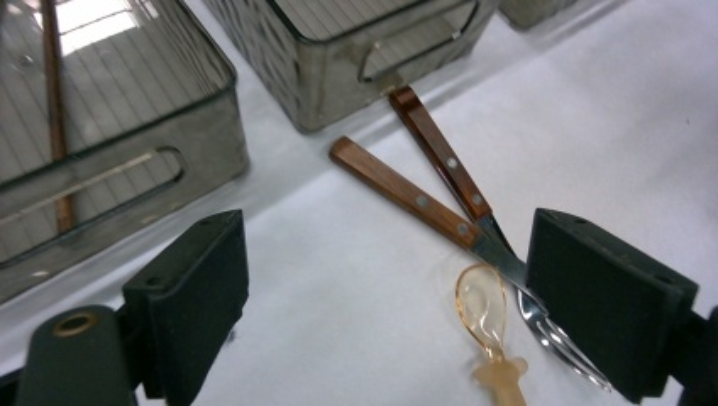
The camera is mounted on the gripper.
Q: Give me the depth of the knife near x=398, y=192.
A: 210 millimetres.
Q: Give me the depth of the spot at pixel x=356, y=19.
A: 264 millimetres.
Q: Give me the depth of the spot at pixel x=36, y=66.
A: 213 millimetres.
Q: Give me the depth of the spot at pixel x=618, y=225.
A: 235 millimetres.
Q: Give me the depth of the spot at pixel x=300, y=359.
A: 180 millimetres.
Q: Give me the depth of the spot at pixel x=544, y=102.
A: 265 millimetres.
